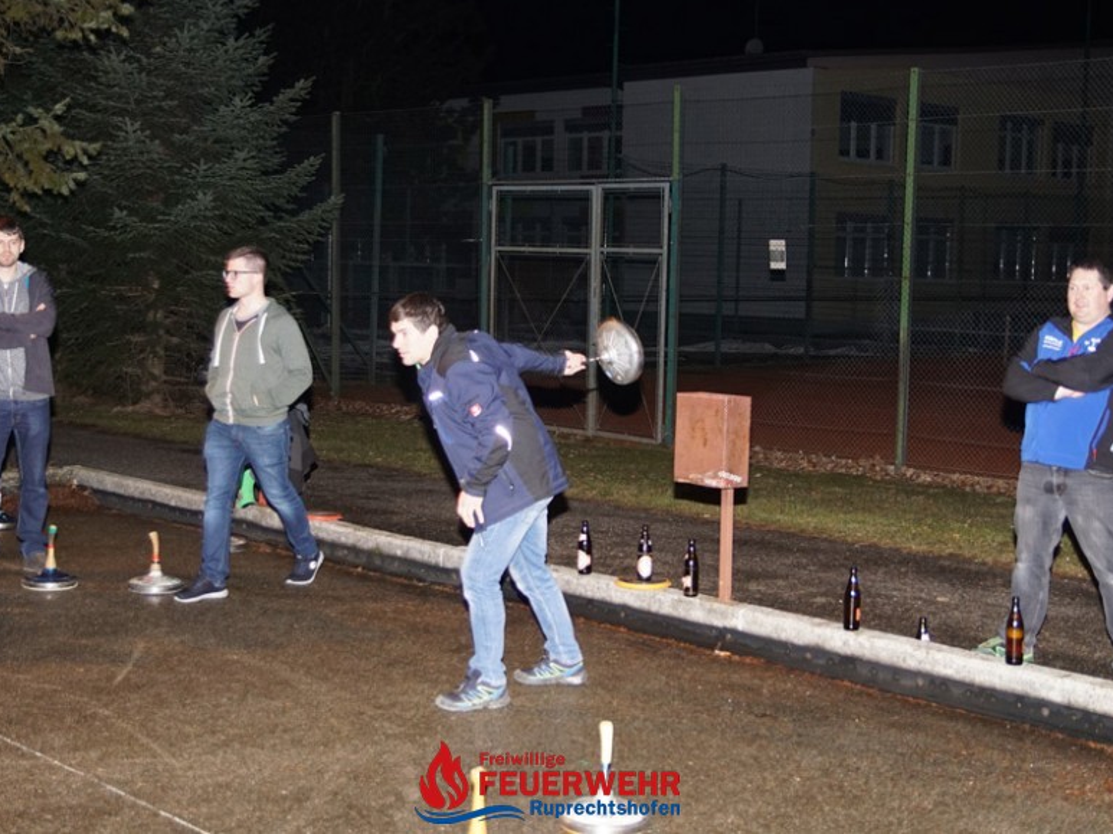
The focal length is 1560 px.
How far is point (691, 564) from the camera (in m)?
7.267
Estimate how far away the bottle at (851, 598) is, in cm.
664.1
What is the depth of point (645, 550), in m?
7.487
